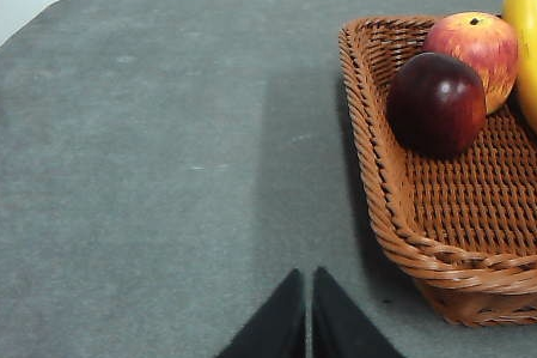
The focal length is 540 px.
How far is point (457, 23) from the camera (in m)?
0.383
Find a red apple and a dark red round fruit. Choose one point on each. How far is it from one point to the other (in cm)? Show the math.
Red apple: at (482, 40), depth ≈ 36.9 cm
Dark red round fruit: at (437, 102), depth ≈ 33.1 cm
Difference across the image ≈ 6.0 cm
Depth difference = 36.9 − 33.1 = 3.8 cm
Distance = √(difference across the image² + depth difference²) = √(6.0² + 3.8²) = 7.1 cm
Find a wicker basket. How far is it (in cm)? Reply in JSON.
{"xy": [504, 237], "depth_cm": 29.8}
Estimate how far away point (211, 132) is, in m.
0.406
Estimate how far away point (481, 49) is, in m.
0.367
